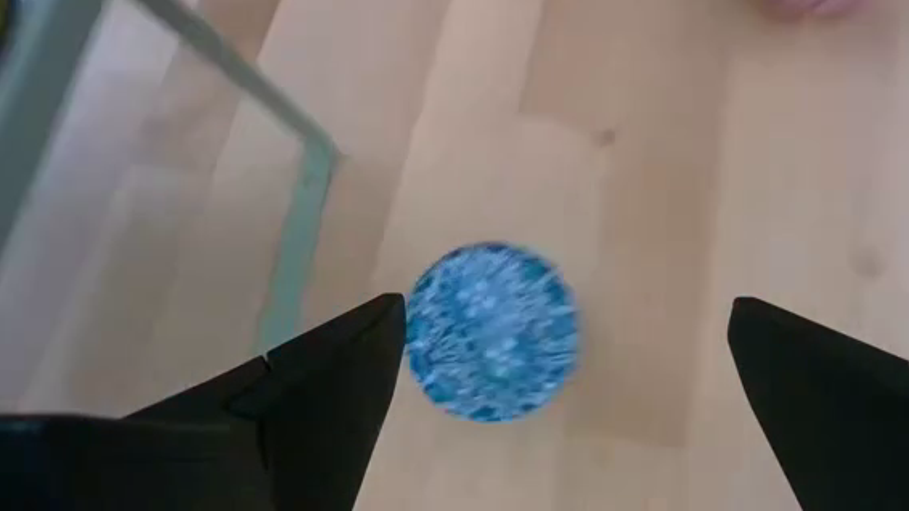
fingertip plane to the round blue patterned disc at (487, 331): 6.0 centimeters
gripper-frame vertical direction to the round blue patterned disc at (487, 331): down
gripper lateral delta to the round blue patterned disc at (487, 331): left 2.1 centimeters
